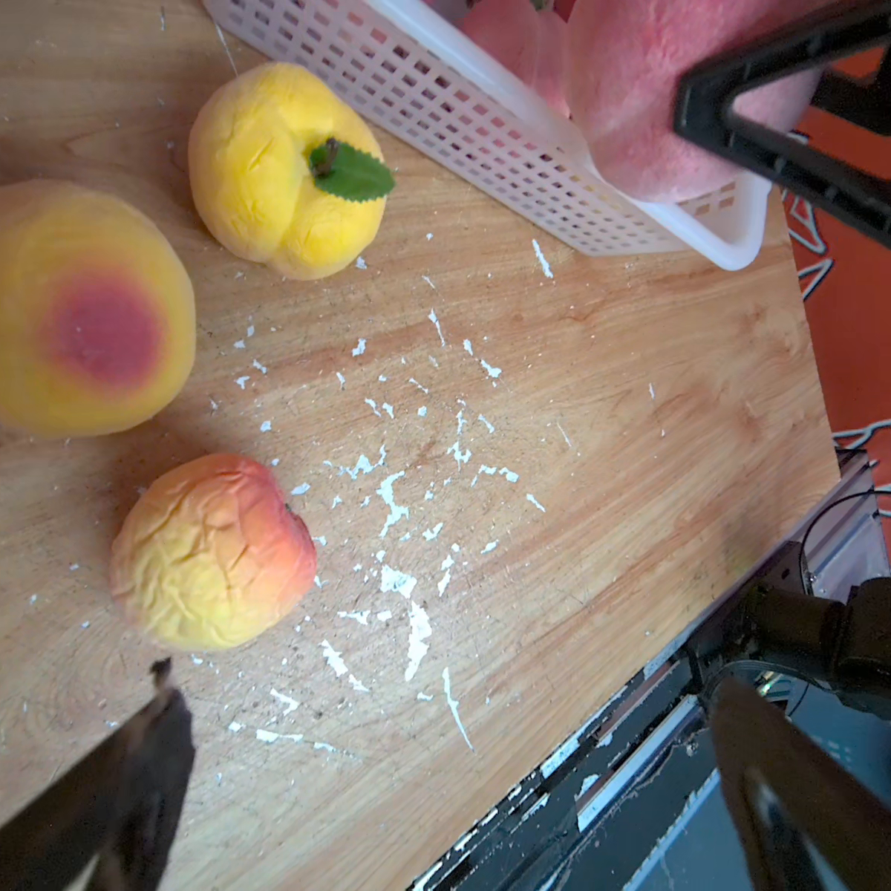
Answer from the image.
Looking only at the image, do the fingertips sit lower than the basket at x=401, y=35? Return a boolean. True
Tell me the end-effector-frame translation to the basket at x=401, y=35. Left: 1.3 cm, up: 12.7 cm and forward: 16.3 cm
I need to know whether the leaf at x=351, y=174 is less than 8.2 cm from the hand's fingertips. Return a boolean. False
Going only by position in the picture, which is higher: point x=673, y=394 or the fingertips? Point x=673, y=394
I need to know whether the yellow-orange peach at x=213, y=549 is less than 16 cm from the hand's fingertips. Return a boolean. True
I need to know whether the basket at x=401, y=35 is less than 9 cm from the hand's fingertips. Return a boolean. False
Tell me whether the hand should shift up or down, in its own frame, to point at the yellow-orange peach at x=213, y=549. Down
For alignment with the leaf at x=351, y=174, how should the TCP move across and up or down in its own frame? Left: 3.2 cm and up: 8.4 cm
